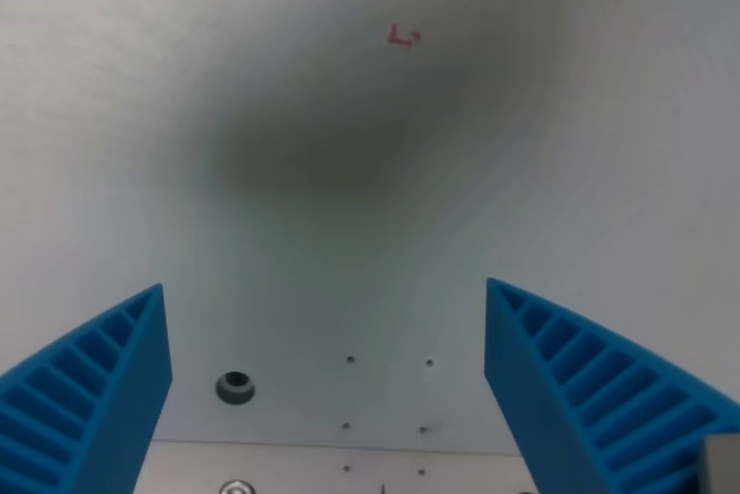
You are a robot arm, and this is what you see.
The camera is 31.1 cm above the work surface.
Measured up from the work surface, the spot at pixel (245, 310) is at 0.0 cm.
